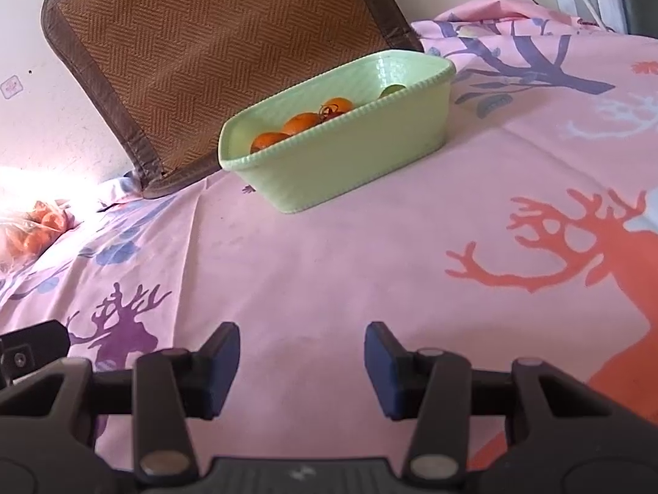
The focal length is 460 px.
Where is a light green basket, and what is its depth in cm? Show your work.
Location: (321, 162)
Endpoints: (238, 174), (450, 83)
Size in pixels = √((450 − 238)² + (174 − 83)²) = 231 px
Real size ≈ 14.9 cm
Depth = focal length × real size / size in pixels = 460 × 14.9 / 231 = 29.7 cm
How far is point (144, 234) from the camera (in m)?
0.405
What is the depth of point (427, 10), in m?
0.527
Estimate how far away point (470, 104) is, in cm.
34.4
